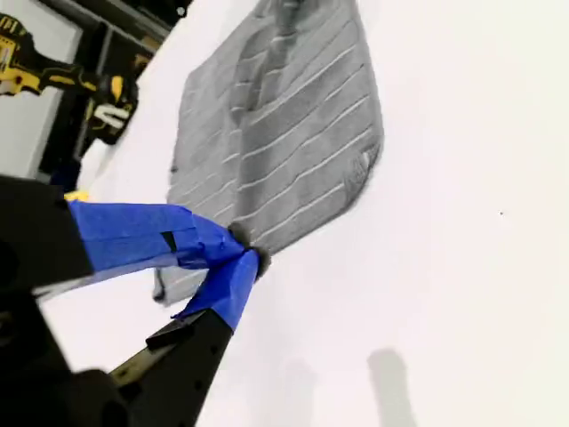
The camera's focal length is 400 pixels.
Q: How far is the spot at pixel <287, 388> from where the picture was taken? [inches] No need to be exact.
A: approximately 9 inches
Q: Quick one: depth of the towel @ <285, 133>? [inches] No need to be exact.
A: approximately 12 inches
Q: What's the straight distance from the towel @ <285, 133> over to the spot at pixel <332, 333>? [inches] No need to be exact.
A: approximately 6 inches
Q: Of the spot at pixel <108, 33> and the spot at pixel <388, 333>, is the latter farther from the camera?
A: no
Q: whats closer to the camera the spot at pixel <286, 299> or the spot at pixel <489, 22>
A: the spot at pixel <489, 22>
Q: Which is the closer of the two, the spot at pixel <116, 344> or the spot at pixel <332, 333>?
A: the spot at pixel <332, 333>
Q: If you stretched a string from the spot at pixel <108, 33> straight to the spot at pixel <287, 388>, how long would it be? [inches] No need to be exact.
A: approximately 40 inches
